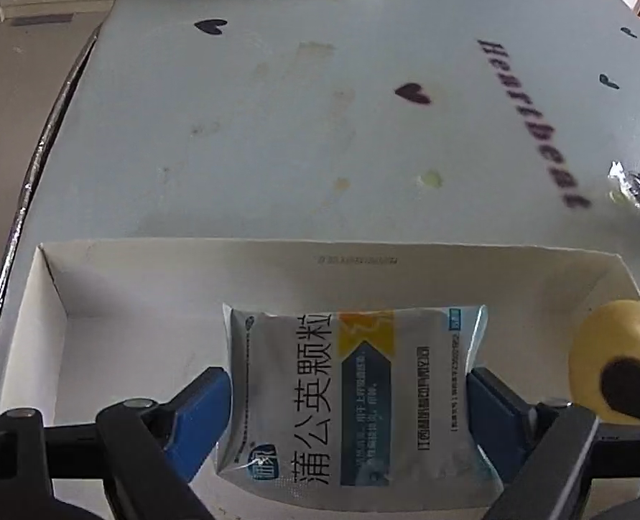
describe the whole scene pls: A two-jaw gripper with blue pads is positioned around a printed sachet in an open white box. A rounded yellow object with a dark spot is at the box's right side. The box sits on a pale, stained surface decorated with dark hearts and the word "Heartbeat".
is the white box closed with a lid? No, it's open on top.
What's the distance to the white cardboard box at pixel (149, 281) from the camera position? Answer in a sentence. It's about 21.9 centimeters away.
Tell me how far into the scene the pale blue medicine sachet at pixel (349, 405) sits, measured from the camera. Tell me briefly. 15.0 centimeters, roughly.
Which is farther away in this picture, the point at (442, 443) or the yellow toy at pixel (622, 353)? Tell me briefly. Looks like the yellow toy at pixel (622, 353).
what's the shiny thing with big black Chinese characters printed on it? It's a sealed plastic packet labeled 蒲公英颗粒, i.e. dandelion granules.
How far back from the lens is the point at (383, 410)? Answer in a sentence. Its depth is about 14.9 centimeters.
